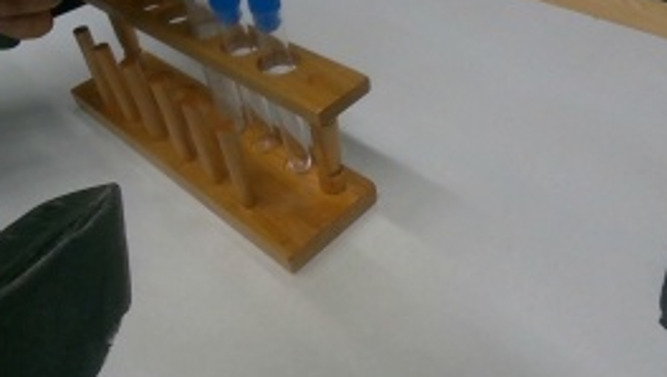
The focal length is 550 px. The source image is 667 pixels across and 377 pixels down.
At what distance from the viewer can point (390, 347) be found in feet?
0.828

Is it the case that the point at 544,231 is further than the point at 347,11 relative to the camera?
No

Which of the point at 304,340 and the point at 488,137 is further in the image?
the point at 488,137

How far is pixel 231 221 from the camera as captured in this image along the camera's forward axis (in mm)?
308

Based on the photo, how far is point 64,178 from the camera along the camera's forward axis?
356 millimetres

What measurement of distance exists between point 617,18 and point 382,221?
0.321m

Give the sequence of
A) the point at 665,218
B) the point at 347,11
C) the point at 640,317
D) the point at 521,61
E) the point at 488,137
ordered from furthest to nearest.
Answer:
1. the point at 347,11
2. the point at 521,61
3. the point at 488,137
4. the point at 665,218
5. the point at 640,317

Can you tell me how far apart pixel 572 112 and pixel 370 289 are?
190 millimetres

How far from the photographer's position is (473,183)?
321 mm

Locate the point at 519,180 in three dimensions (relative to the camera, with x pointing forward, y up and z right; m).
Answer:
(0.319, 0.004, 0.108)

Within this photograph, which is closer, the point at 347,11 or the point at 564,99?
the point at 564,99

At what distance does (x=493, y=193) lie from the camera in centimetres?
31.3

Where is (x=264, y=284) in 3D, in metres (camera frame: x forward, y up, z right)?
(0.284, -0.049, -0.035)

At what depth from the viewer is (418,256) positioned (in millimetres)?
288

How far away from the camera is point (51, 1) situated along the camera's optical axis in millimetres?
295

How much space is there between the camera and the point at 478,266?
0.915ft

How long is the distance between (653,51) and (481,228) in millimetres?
221

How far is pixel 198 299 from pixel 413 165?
5.81 inches

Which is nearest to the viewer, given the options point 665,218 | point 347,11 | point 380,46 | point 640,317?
point 640,317

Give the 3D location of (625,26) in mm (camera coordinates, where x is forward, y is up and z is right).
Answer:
(461, 138, 249)

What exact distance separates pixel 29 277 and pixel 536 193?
29.0cm

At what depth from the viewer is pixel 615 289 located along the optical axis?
0.262m
